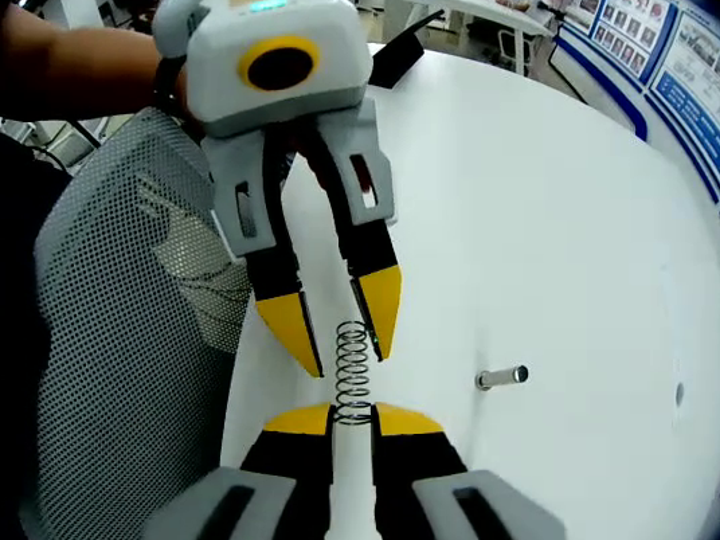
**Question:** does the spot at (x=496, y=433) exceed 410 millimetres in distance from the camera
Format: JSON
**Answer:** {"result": false}

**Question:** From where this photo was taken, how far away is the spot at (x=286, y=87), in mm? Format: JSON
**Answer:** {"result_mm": 88}

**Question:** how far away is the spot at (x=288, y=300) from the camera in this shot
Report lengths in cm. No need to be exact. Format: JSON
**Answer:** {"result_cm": 12}

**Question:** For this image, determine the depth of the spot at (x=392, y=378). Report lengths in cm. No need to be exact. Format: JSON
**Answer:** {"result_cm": 21}

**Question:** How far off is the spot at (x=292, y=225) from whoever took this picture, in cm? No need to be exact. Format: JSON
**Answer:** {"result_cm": 26}

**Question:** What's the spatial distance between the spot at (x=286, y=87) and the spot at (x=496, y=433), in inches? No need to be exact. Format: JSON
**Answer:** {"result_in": 10}

